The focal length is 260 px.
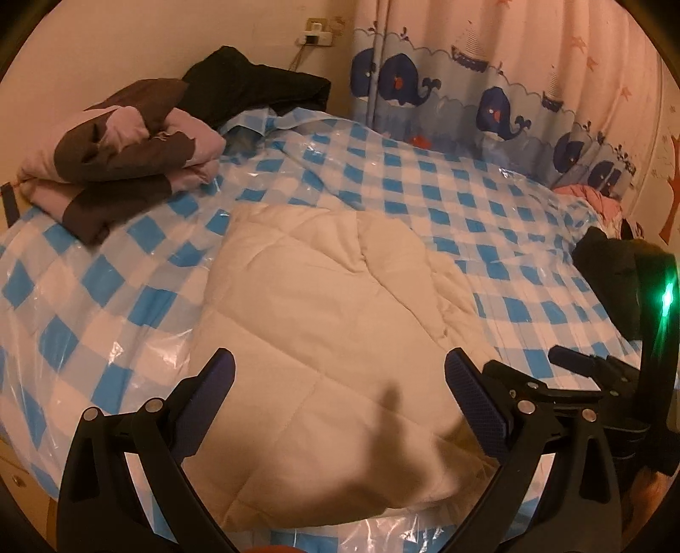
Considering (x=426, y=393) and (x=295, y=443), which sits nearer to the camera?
(x=295, y=443)

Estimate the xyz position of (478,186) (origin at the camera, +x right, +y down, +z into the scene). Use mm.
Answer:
(441, -287, 699)

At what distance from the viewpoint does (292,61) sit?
83.3 centimetres

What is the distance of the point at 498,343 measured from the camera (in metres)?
0.33

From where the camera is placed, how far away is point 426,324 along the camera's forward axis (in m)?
0.19

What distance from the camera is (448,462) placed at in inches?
4.88

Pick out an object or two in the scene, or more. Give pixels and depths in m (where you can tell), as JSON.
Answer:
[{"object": "bed", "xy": [417, 192], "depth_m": 0.655}, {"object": "dark garment", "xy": [612, 272]}, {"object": "cream quilted garment", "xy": [323, 323], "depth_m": 0.166}, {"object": "black garment", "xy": [255, 85], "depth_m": 0.612}, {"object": "whale-print curtain", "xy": [489, 98], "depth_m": 0.705}]

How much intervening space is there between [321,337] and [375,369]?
39mm

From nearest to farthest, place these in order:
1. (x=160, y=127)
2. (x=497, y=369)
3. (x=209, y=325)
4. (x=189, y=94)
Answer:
(x=497, y=369)
(x=209, y=325)
(x=160, y=127)
(x=189, y=94)

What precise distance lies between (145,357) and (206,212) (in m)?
0.31

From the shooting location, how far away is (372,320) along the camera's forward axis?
0.580ft

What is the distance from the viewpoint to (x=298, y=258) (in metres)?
0.20

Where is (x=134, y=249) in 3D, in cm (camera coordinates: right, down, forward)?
(-30.1, -4.3, 30.1)

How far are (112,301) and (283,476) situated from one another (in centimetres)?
30.9

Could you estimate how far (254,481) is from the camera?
0.10 metres

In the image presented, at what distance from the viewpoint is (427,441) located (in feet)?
0.42

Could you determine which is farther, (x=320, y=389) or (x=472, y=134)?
(x=472, y=134)

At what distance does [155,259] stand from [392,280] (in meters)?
0.33
